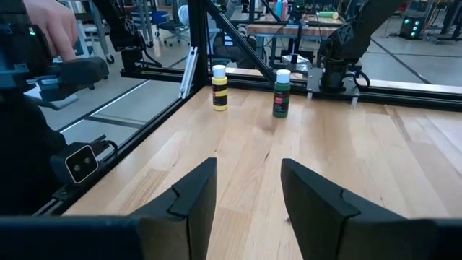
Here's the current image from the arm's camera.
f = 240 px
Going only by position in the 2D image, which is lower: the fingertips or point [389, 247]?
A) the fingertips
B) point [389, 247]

B)

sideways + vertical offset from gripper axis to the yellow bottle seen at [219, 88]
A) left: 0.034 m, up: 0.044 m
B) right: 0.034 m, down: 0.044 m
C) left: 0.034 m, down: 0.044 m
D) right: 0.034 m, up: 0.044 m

C)

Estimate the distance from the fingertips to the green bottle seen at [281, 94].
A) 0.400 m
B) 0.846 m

A)

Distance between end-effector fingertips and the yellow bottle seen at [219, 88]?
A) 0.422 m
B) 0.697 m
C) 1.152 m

A)

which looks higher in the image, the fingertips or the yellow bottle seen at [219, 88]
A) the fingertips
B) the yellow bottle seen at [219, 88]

B)

